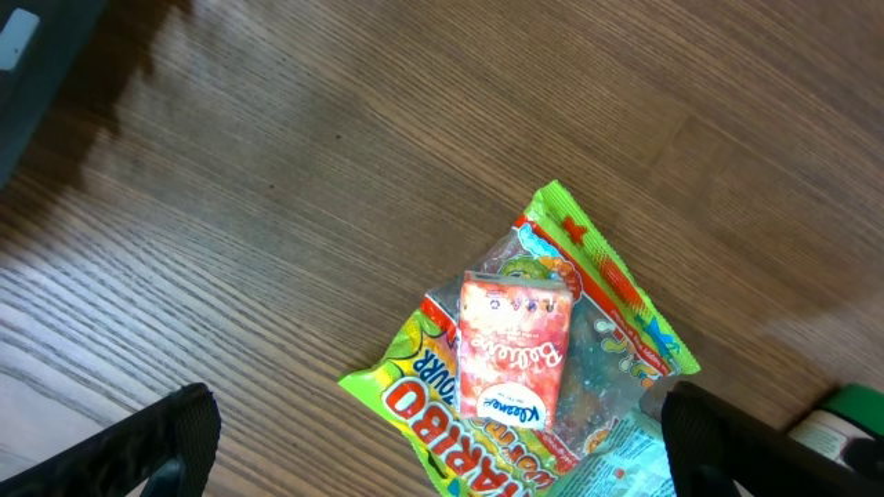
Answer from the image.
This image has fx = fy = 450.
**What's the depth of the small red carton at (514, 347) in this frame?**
Looks like 21.4 centimeters.

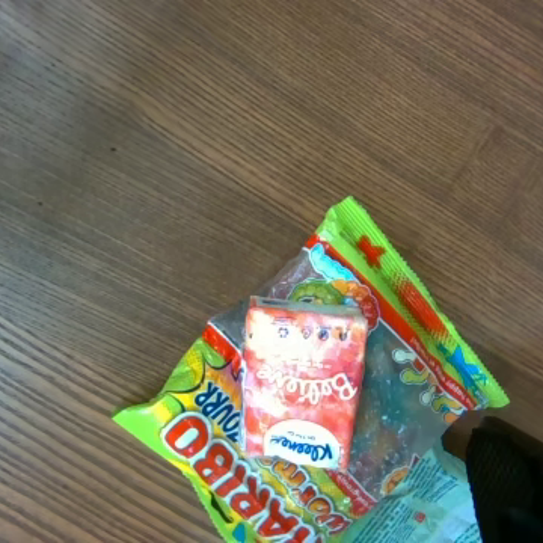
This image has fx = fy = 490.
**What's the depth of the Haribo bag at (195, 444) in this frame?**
Looks like 24.2 centimeters.

